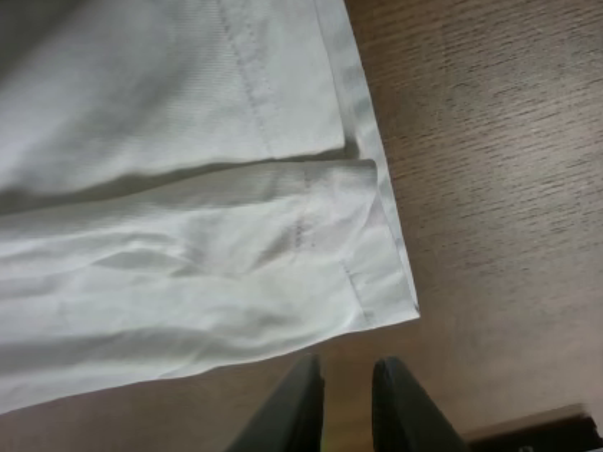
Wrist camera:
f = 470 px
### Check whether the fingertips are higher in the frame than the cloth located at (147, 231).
no

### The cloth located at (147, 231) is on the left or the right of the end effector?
left

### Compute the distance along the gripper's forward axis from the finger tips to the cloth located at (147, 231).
9.6 centimeters

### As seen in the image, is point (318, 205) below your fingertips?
no

